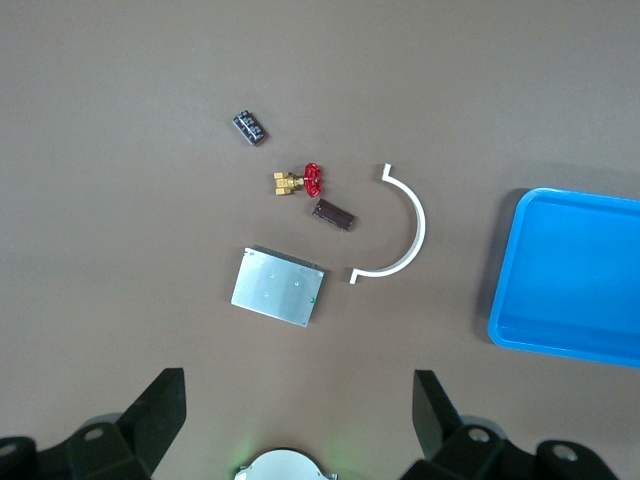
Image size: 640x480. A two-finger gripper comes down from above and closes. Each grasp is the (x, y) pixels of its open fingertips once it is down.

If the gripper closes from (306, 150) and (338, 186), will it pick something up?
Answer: No

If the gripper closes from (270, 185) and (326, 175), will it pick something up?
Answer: Yes

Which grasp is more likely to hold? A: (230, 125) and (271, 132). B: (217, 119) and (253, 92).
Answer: A

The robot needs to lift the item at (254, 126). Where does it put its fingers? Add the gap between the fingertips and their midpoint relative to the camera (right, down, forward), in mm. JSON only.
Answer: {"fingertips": [[239, 138], [262, 118]], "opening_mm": 48, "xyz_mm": [-113, -181, 607]}

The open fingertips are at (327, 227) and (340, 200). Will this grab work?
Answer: Yes

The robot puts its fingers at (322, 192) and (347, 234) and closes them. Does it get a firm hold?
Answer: No

